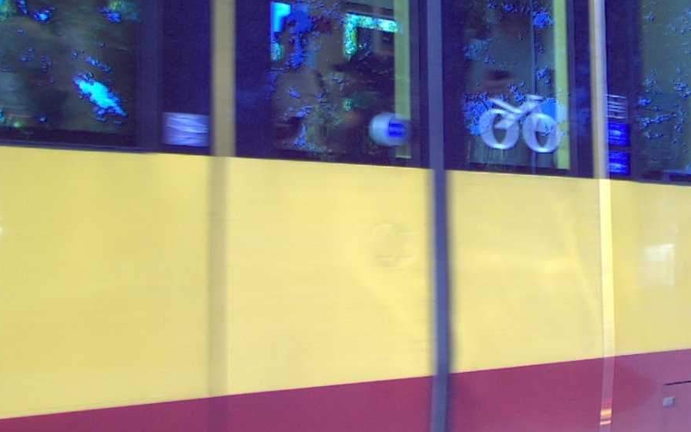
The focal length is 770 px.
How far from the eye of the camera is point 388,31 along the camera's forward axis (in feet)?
8.17

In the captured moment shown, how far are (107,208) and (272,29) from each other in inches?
28.8

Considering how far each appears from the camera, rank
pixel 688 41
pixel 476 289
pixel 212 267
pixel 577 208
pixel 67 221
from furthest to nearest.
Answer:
pixel 688 41
pixel 577 208
pixel 476 289
pixel 212 267
pixel 67 221

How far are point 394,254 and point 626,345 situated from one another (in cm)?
113

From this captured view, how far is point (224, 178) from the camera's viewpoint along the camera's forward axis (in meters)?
2.21

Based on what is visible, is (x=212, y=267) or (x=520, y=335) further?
(x=520, y=335)

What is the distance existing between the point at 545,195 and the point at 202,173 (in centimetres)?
130

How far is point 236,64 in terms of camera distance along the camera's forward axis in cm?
223

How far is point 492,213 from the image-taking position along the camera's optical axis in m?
2.68

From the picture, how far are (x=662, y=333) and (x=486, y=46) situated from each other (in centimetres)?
134

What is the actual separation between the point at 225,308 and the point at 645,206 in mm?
1805

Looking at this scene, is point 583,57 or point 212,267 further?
point 583,57

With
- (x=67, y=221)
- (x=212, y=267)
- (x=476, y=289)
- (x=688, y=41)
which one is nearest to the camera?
(x=67, y=221)

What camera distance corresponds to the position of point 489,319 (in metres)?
2.64

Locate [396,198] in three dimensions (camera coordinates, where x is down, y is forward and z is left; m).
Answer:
(-0.06, 2.48, -0.17)

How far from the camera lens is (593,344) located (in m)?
2.87

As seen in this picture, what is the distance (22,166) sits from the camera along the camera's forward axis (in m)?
1.94

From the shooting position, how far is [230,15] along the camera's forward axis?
2.24 m

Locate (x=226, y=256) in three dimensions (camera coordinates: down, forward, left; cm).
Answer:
(11, 219, 34)

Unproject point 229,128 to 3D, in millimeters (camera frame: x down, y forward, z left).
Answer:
(-238, 2180, 326)

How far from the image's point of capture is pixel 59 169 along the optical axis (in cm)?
198

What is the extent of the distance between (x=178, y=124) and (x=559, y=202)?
56.3 inches

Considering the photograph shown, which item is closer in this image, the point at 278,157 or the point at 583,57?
the point at 278,157
